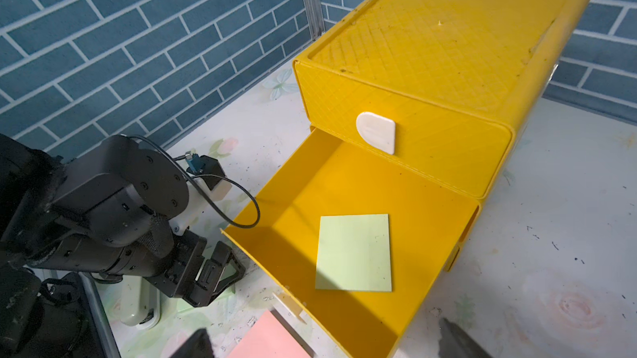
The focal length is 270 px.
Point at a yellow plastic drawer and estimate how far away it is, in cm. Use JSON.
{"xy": [335, 179], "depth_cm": 34.4}
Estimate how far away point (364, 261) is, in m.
0.282
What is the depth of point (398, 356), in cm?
29.6
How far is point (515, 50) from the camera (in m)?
0.206
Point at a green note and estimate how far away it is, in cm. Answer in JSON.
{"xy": [353, 240], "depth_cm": 29.6}
